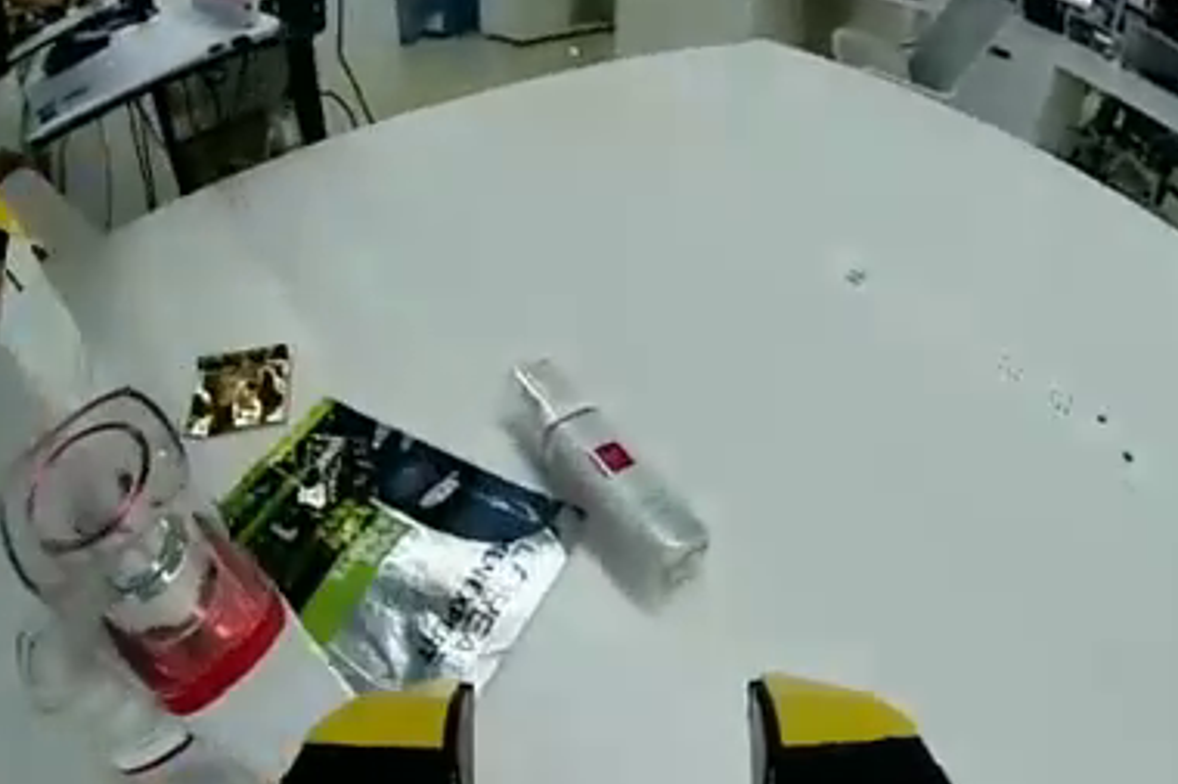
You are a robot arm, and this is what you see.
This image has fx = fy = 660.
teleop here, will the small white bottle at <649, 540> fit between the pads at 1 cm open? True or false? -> false
